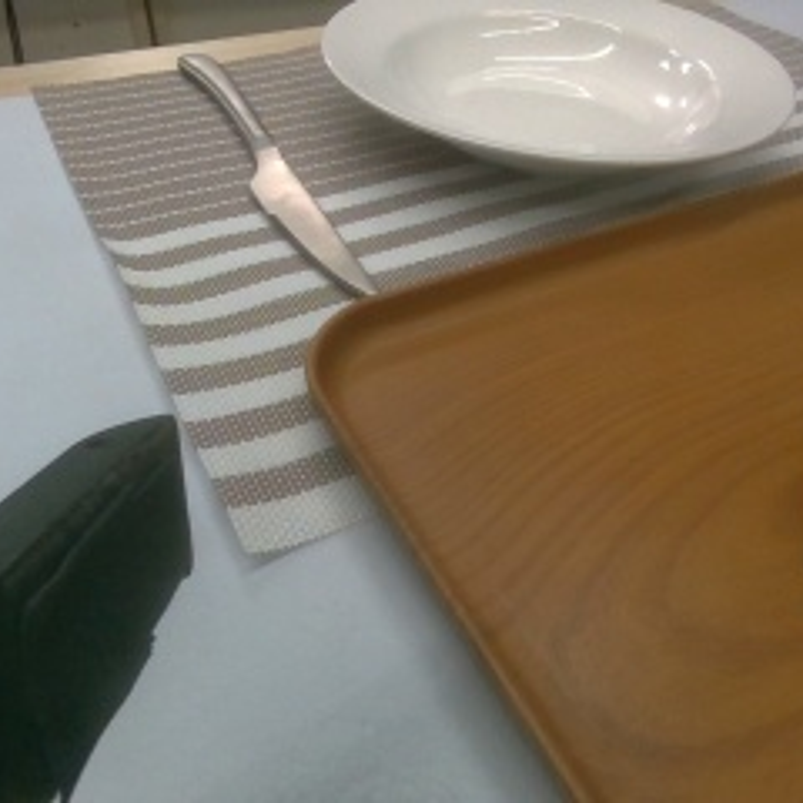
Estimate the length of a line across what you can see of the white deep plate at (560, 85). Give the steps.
Actual span ≈ 19.5 cm
Edges: (346, 85), (791, 85)
Apparent span = 791 − 346 = 445 px
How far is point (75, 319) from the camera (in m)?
0.229
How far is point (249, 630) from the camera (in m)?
0.163
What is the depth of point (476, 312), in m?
0.239
